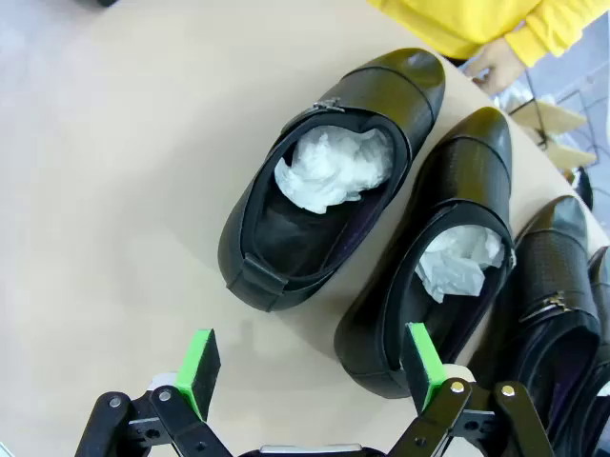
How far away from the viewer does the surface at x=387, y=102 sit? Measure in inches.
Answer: about 8.8 inches
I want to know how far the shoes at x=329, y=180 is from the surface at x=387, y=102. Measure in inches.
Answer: about 2.8 inches
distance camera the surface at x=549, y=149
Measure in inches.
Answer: about 42.4 inches
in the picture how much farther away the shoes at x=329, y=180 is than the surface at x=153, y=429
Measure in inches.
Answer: about 5.4 inches
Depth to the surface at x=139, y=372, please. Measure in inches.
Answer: about 9.1 inches
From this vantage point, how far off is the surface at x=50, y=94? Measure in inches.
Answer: about 9.8 inches
